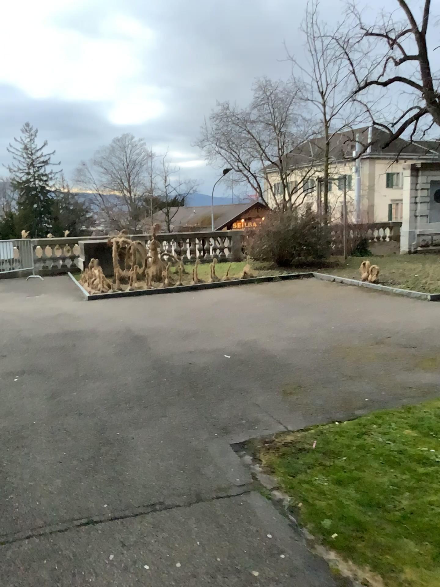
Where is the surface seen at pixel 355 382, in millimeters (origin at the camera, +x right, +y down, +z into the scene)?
(1165, 820, 4176)

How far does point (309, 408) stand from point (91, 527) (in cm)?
189

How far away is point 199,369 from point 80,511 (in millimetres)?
2279

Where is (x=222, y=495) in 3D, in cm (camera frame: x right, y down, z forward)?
(2, 111, 261)

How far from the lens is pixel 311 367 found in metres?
4.64

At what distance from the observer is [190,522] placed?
2391 millimetres

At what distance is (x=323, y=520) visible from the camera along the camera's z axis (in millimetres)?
2357

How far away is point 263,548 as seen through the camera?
7.24ft

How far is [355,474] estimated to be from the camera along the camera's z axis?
2734mm

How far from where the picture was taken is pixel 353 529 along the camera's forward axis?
227 centimetres

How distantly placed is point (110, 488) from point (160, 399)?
1.28 meters

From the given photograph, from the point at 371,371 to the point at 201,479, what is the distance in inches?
88.3

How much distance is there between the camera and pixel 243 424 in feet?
11.4

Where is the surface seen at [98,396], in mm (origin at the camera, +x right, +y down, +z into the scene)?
(-990, 900, 4008)

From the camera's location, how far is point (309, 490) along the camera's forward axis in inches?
103

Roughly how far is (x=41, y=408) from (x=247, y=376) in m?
1.77

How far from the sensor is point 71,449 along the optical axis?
10.3ft
